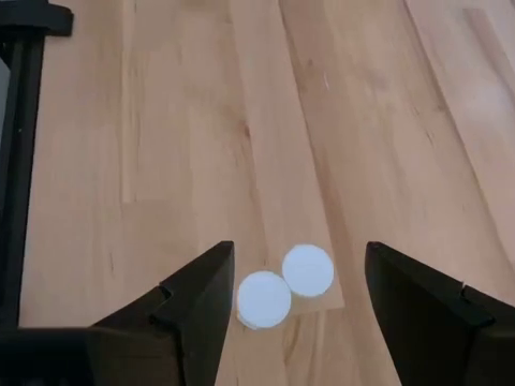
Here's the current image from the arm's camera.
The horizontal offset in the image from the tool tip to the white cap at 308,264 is 0.8 centimetres right.
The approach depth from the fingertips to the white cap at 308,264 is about 5.7 centimetres.
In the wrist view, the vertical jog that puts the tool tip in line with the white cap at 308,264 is 3.9 centimetres down.
